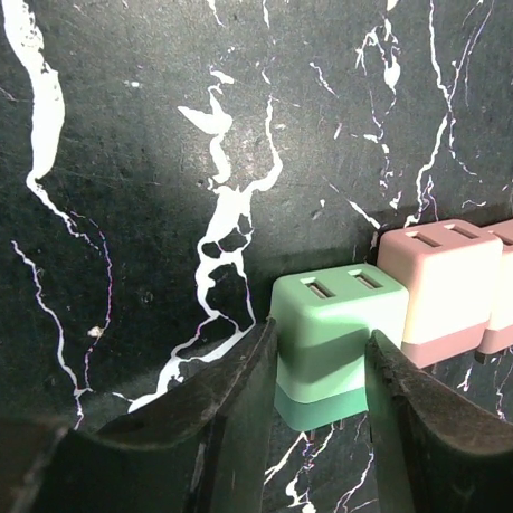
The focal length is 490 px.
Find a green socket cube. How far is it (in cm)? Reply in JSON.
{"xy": [339, 302], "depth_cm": 14.1}
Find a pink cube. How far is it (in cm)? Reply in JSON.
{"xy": [437, 256], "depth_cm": 15.4}
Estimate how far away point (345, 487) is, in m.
0.23
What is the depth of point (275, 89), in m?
0.13
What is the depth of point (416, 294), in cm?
15.6
